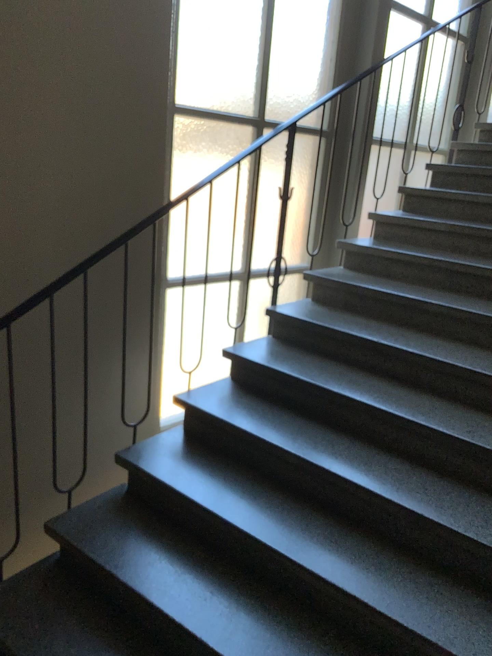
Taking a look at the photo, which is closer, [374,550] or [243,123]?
[374,550]

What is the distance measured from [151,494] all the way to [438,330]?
1478 mm

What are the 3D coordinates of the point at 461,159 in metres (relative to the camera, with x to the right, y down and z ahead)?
(1.44, -1.08, 3.67)

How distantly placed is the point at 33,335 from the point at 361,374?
1412 millimetres

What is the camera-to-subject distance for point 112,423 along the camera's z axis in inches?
103

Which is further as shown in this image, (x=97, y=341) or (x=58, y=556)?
(x=97, y=341)

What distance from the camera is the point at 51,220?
7.09ft

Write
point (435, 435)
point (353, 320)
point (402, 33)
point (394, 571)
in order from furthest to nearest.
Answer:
1. point (402, 33)
2. point (353, 320)
3. point (435, 435)
4. point (394, 571)

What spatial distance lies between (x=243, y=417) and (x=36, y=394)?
85 cm

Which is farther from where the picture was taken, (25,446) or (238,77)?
(238,77)

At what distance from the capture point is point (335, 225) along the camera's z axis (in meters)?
3.75

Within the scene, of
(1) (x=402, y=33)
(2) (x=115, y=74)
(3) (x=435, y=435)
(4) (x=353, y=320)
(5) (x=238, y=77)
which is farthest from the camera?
(1) (x=402, y=33)

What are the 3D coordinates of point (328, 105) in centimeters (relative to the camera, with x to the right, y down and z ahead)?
(43, -113, 289)

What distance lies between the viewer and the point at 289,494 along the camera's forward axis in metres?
2.05

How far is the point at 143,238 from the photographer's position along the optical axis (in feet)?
8.13

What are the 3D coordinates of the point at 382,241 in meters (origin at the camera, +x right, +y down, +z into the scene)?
(0.84, -0.49, 3.40)

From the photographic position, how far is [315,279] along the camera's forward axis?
3010 mm

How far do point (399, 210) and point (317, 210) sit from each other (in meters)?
0.55

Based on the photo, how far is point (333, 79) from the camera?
346 centimetres

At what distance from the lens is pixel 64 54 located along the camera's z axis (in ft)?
6.66

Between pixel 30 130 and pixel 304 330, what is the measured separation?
4.89ft

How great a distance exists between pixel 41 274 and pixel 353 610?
64.4 inches

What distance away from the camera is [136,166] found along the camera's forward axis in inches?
93.3
